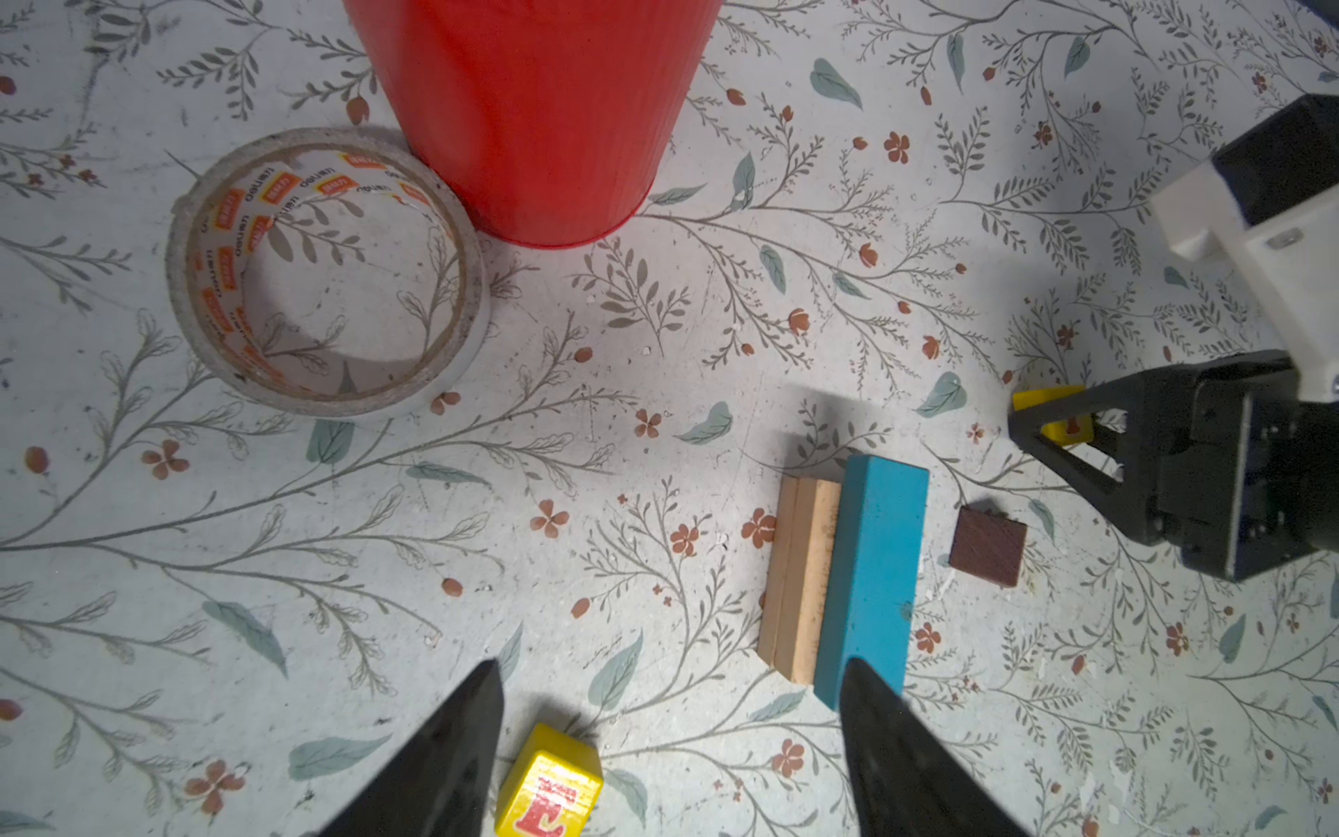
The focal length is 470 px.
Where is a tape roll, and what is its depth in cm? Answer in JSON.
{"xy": [326, 273], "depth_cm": 17.5}
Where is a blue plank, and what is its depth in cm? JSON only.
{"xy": [873, 573], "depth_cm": 17.8}
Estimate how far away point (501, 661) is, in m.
0.183
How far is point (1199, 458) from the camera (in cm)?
17.4
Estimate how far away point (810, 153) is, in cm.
23.5
